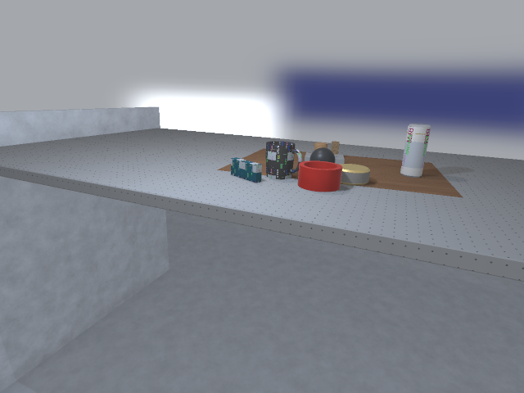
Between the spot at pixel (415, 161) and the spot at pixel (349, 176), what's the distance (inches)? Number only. 8.5
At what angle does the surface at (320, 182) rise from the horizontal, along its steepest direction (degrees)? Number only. 90
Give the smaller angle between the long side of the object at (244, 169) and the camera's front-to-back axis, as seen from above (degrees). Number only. 42
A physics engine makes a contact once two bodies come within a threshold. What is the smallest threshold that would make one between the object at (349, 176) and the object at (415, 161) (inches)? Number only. 5.2
